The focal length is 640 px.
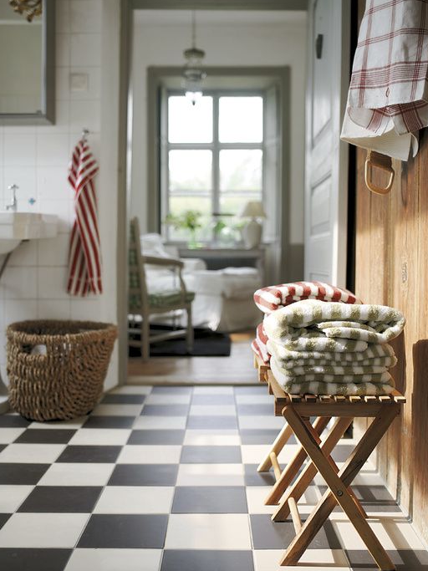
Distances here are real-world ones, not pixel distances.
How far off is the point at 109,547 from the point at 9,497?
50 centimetres

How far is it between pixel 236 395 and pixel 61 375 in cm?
106

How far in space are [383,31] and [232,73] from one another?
206 inches

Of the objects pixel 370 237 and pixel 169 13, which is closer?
pixel 370 237

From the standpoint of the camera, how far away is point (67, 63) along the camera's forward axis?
342cm

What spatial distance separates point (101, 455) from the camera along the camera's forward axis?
8.16ft

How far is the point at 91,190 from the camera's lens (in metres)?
3.40

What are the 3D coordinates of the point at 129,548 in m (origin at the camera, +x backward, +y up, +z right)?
(-1.71, -0.70, -0.23)

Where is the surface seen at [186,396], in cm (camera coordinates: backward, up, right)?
(-350, -61, -15)

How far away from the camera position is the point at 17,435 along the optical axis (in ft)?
9.00

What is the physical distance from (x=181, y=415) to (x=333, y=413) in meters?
1.59

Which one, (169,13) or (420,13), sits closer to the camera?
(420,13)

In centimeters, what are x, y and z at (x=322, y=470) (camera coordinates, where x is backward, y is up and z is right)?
(-161, -46, 27)

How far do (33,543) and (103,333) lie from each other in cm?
137

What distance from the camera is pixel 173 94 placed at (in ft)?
23.7

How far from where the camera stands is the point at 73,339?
9.44 ft

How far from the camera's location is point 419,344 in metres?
1.85

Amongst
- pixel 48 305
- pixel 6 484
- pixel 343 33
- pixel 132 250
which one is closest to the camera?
pixel 6 484

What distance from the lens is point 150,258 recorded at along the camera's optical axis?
4753 mm

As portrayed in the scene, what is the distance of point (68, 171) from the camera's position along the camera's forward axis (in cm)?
345

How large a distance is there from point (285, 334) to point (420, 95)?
72cm

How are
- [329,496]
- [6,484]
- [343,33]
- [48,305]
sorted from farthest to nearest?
[48,305] > [343,33] > [6,484] > [329,496]
